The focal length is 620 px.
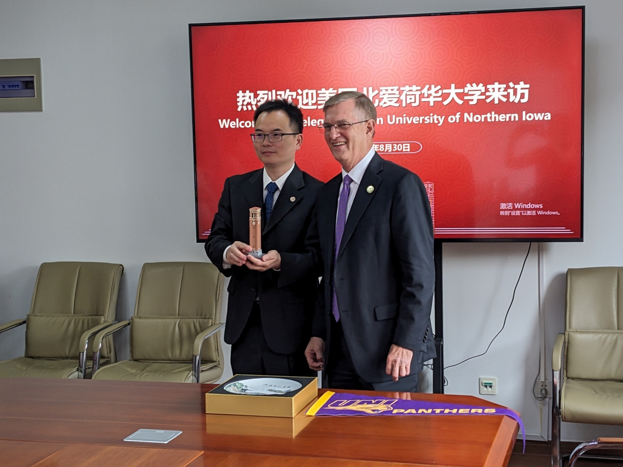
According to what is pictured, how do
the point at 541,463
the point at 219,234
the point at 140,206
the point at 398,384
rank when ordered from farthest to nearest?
1. the point at 140,206
2. the point at 541,463
3. the point at 219,234
4. the point at 398,384

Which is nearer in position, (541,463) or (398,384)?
(398,384)

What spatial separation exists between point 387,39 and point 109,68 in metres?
1.72

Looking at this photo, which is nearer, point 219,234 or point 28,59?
point 219,234

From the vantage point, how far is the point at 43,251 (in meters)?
4.00

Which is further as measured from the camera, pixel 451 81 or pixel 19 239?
pixel 19 239

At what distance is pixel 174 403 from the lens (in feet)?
5.62

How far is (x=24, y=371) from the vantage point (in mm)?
3453

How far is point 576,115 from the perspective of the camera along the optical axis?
3.17 metres

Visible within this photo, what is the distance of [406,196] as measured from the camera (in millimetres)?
2123

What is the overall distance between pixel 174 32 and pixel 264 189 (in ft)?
5.34

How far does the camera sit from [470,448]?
4.40 feet

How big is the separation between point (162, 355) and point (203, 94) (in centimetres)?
152

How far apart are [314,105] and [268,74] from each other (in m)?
0.31

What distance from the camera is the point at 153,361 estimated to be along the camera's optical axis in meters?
3.60

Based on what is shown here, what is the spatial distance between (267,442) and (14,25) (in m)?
3.57

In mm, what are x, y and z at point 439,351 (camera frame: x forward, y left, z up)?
(3215, -662, -611)

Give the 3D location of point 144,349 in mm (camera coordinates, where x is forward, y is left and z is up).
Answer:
(3613, 974, -678)

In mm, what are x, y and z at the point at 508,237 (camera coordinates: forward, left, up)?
(3271, -1035, -23)

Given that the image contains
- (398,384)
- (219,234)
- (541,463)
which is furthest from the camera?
(541,463)

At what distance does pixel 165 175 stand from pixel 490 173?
6.30 feet

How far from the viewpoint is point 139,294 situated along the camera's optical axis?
3.71 m

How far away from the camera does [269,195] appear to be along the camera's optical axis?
8.61 ft
